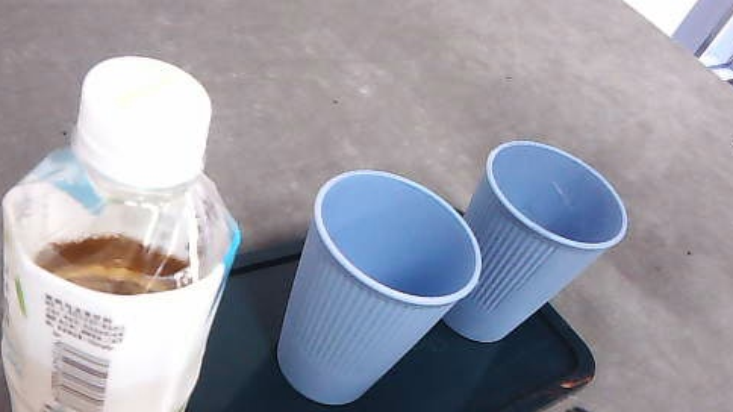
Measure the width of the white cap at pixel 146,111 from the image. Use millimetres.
about 29 mm
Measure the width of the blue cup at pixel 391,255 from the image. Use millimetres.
about 72 mm
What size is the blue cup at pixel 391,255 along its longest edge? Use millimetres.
about 119 mm
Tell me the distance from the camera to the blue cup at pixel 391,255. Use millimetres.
about 367 mm
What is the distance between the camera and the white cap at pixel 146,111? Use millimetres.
about 158 mm
